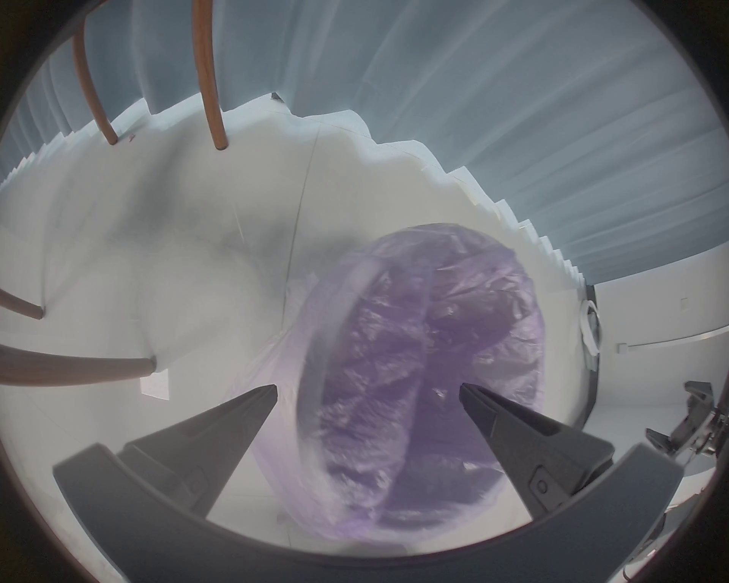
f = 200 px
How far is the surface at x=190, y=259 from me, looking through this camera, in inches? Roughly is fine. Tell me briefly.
Maybe 10 in.

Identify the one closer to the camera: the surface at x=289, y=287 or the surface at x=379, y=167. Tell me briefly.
Pretty sure it's the surface at x=289, y=287.

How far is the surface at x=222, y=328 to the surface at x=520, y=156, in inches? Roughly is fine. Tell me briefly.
32 in or so.

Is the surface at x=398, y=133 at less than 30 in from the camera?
Yes

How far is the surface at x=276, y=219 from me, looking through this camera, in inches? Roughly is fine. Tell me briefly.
It's 13 in away.

